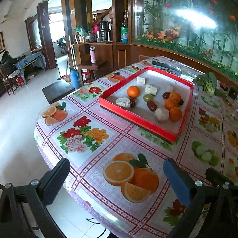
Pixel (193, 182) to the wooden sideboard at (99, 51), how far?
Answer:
Just about 1.736 meters.
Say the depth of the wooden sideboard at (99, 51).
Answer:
It's 1.415 meters away.
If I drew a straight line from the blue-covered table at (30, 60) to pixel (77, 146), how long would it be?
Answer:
Roughly 3.596 meters in a straight line.
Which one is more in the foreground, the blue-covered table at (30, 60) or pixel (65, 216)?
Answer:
Should be pixel (65, 216).
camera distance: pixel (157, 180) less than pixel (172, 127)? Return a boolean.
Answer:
true
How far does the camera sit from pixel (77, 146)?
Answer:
Somewhere near 0.196 meters.
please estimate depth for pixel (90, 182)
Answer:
Close to 0.151 meters.
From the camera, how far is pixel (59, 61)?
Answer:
That's 3.182 meters.
